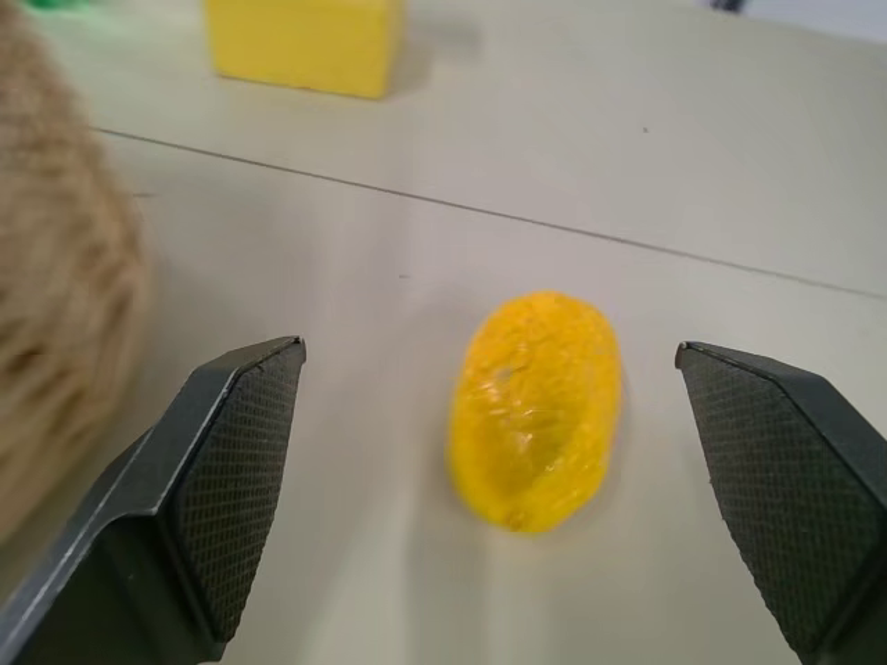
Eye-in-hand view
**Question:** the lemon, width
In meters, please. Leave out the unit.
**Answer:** 0.046

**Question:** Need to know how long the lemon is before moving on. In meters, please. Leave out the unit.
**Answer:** 0.070

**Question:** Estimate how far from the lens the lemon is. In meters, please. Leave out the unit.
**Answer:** 0.139

